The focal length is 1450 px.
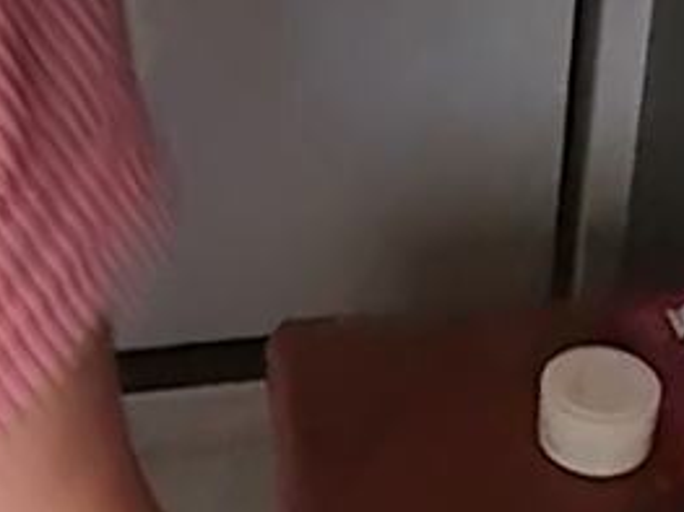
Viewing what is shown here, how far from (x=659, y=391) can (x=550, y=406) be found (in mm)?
72

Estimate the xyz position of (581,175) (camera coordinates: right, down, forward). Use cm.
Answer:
(27.1, -9.1, 163.6)

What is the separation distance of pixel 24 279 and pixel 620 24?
4.419ft

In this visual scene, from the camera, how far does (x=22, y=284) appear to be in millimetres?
259

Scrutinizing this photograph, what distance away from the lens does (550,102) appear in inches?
65.57

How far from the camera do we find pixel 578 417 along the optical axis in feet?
2.99

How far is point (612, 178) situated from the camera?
1.58 m

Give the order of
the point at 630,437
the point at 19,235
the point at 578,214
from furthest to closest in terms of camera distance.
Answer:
the point at 578,214 → the point at 630,437 → the point at 19,235

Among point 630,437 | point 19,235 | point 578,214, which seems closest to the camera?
point 19,235

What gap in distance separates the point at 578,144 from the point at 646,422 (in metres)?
0.76

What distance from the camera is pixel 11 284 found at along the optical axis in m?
0.26

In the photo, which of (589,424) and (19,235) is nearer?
(19,235)

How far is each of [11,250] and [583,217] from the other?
142.6cm

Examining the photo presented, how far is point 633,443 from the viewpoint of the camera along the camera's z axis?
35.41 inches

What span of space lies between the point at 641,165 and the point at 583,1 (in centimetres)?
19.3

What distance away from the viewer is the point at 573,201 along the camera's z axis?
1645 mm

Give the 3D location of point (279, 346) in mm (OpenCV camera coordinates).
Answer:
(-44, 65, 1043)

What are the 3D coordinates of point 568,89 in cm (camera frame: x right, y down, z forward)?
(25.5, -18.8, 163.4)

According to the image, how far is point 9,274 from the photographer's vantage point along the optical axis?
25.5cm

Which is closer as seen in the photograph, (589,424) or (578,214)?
(589,424)

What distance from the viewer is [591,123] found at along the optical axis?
5.259 ft

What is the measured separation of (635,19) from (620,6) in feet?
0.08
